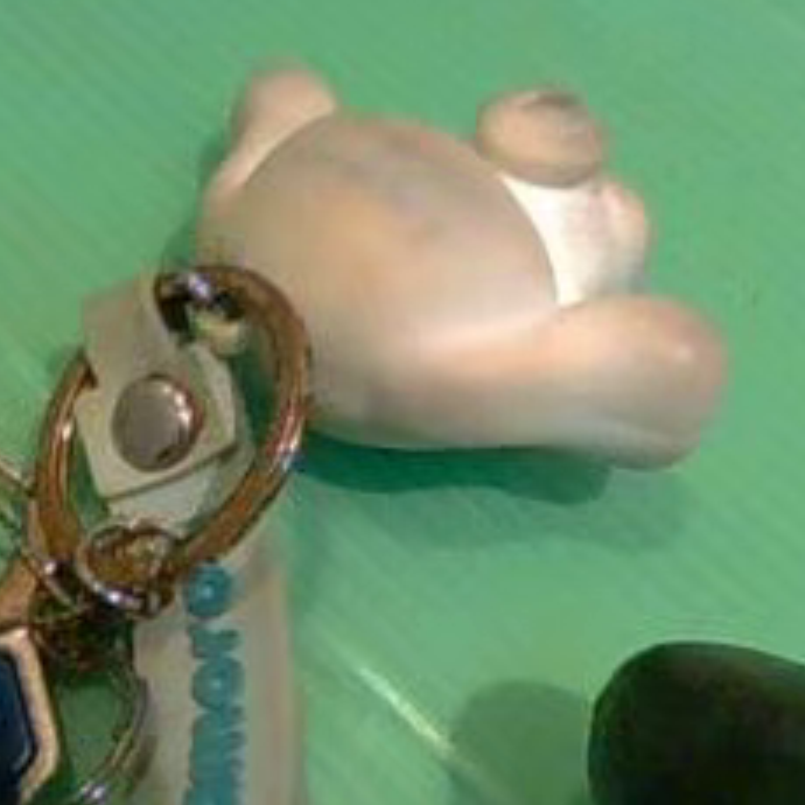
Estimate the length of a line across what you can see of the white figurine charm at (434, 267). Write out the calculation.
Real size ≈ 4.1 cm
Endpoints: (193, 244), (642, 287)
Size in pixels = √((642 − 193)² + (287 − 244)²) = 451 px
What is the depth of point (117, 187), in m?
0.149
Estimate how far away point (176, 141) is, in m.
0.152
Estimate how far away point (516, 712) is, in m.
0.122
